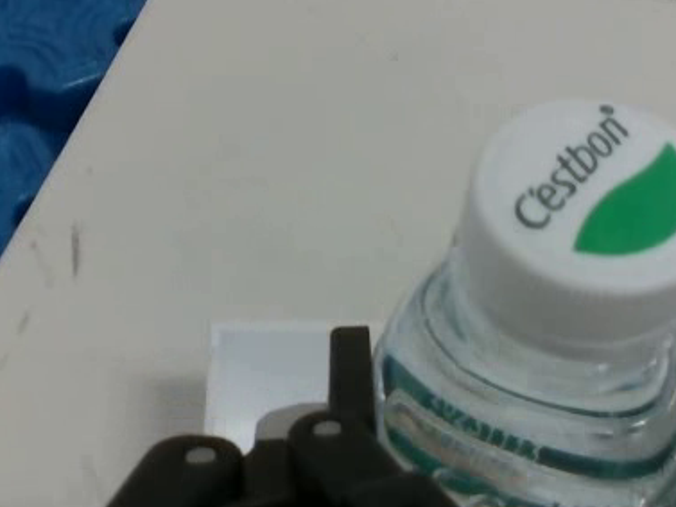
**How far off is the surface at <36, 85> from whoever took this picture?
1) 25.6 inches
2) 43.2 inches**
1

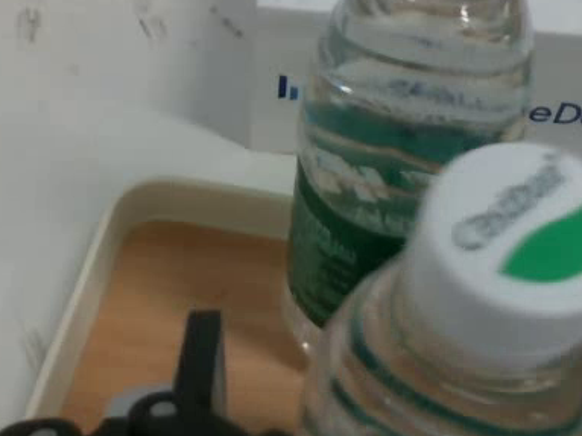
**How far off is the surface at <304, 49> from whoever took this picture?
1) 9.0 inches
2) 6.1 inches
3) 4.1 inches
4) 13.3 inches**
4

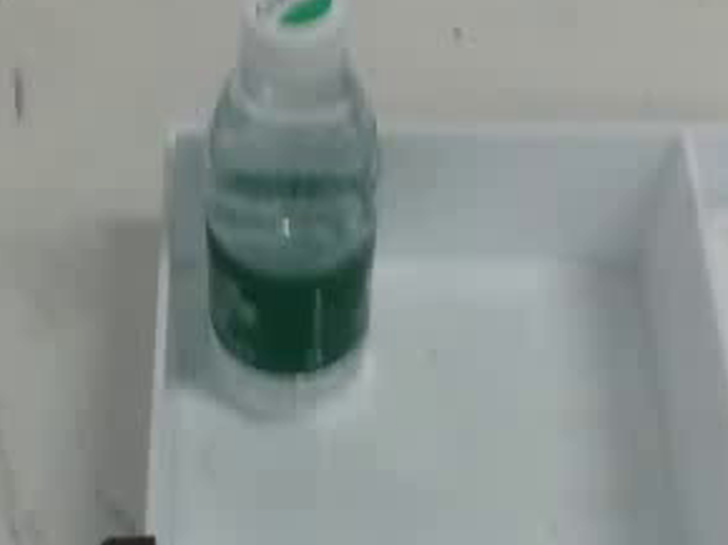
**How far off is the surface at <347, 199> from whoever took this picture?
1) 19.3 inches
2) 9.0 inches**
1

